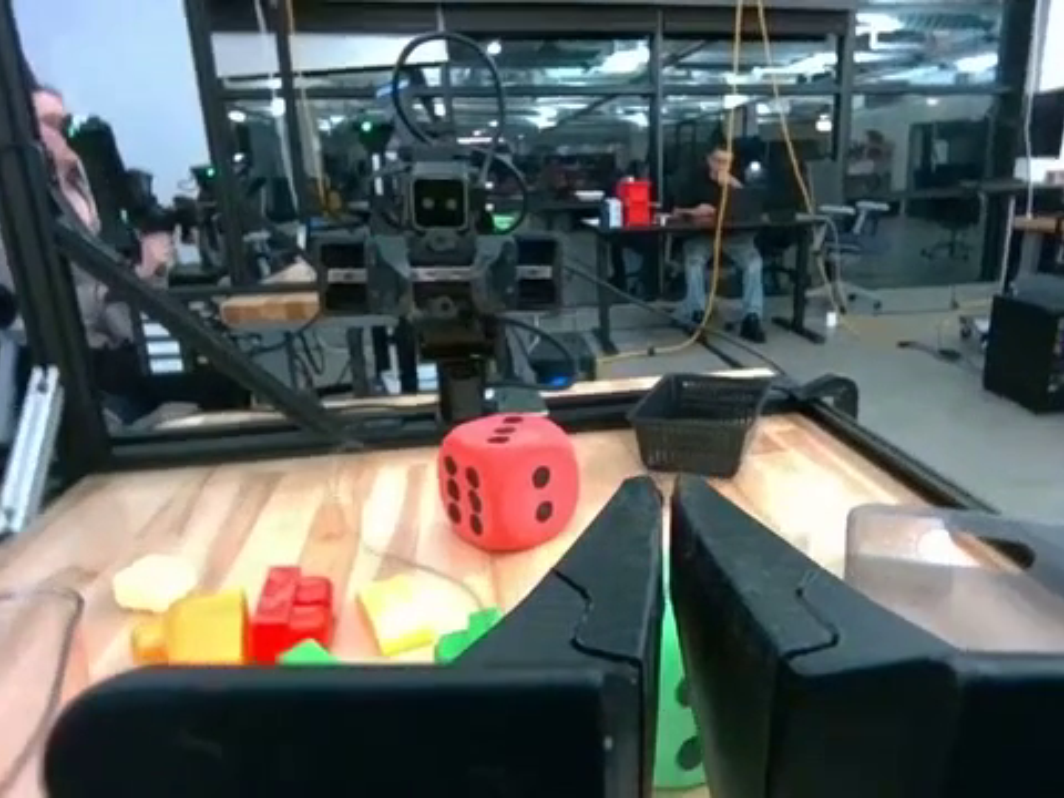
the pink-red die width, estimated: 100 mm
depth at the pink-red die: 501 mm
